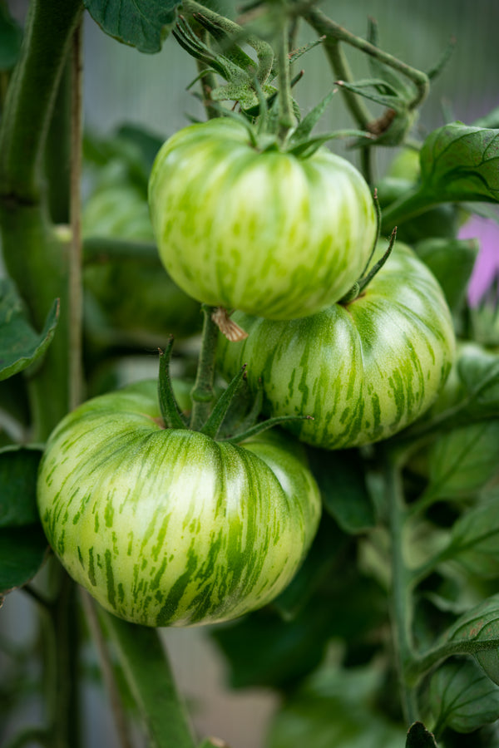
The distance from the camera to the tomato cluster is 322 millimeters.
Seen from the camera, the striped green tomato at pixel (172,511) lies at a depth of 302 millimeters.
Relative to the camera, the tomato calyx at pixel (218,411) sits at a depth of 325 millimeters.
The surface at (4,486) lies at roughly 354 millimeters from the camera.
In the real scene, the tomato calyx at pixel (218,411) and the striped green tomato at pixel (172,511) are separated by 37 millimeters, point to point.
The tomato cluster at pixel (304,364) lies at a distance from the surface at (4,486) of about 111 millimeters.
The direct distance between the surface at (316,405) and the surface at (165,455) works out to 49 millimeters.
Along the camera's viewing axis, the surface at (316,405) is 324 millimeters out.
